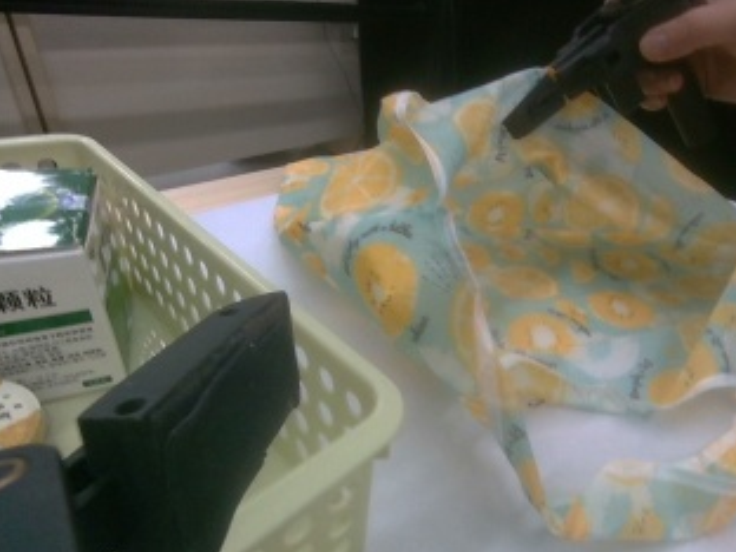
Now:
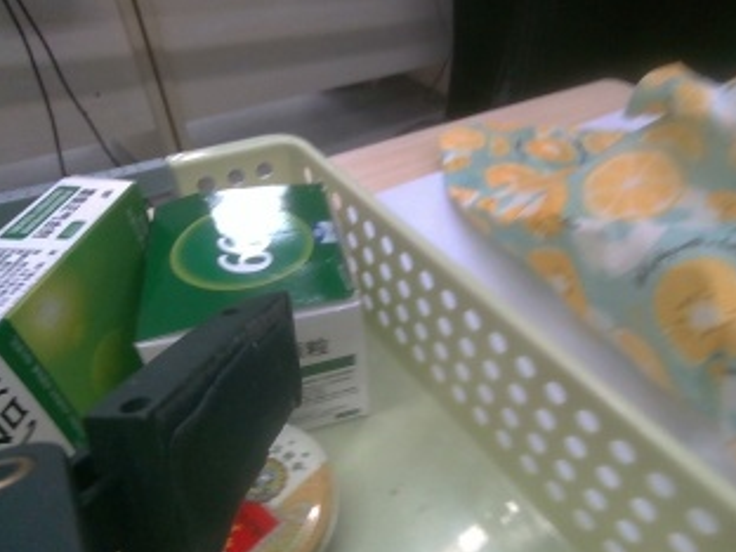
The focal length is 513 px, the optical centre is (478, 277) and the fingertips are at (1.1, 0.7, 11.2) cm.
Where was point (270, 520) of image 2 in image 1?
out of view
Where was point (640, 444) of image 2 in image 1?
[315, 347]
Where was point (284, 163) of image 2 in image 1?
[71, 161]
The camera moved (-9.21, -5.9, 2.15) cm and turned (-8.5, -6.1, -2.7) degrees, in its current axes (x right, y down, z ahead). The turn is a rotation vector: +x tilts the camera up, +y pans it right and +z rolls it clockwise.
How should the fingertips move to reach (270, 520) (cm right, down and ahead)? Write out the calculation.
In image 1: out of view, so can't triangulate
Depth ≈ 18.2 cm
Right of the camera = (x - centre x) * depth / focal length = (270 - 478) * 18.2 / 513 = -7.4 cm
Down from the camera = (y - centre y) * depth / focal length = (520 - 277) * 18.2 / 513 = 8.6 cm
From the fingertips = (right, down, depth) - fingertips = (-7.4, 8.6, 18.2) - (1.1, 0.7, 11.2) = (-8.5, 7.9, 7.0) cm
If I closed now, would that point be between the fingertips? no
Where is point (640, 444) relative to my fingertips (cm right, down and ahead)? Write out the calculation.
In image 1: (315, 347)
Lens distortion: small
With the camera's turn undone = (315, 347) rotated by (8.5, 6.1, 2.7) degrees = (373, 263)
Shift in x = 373 - 640 = -267 px
Pixels from centre = 373 - 478 = -105 px
Depth = (focal length * move right - pixels from centre * move ahead) / shift = (513 * (-9.21) - (-105) * 2.15) / (-267) = (-4724.73 - (-225.75)) / (-267) = -4498.98 / (-267) = 16.9 cm
Right of the camera = (x - centre x) * depth / focal length = (640 - 478) * 16.9 / 513 = 5.3 cm
Down from the camera = (y - centre y) * depth / focal length = (444 - 277) * 16.9 / 513 = 5.5 cm
From the fingertips = (right, down, depth) - fingertips = (5.3, 5.5, 16.9) - (1.1, 0.7, 11.2) = (4.2, 4.8, 5.7) cm
If I closed now, would that point be between the fingertips? no
